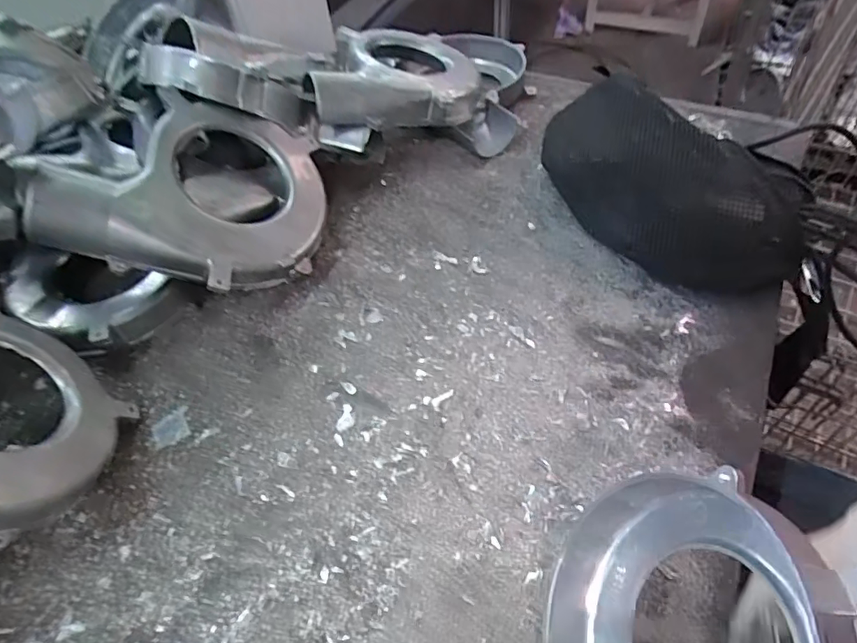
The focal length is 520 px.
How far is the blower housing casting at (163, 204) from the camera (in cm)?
41.2
